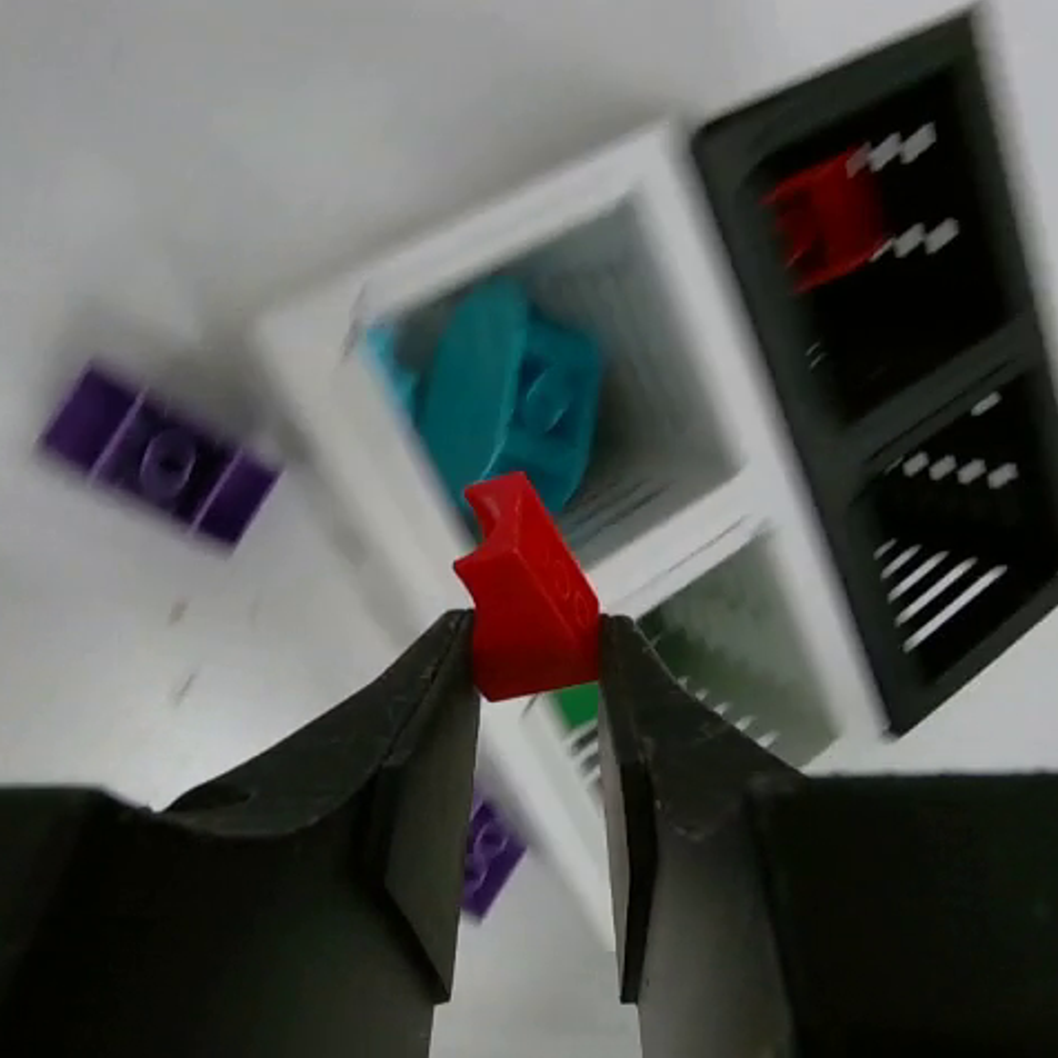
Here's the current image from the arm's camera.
width (the purple lego at (114, 434)) (centimetres) ... 2.7
the purple lego at (114, 434) depth (centimetres) ... 24.2
distance camera to the red lego at (534, 601) (centimetres) ... 13.4
3D dist the purple lego at (114, 434) to the red lego at (534, 601) (centimetres) ... 16.7
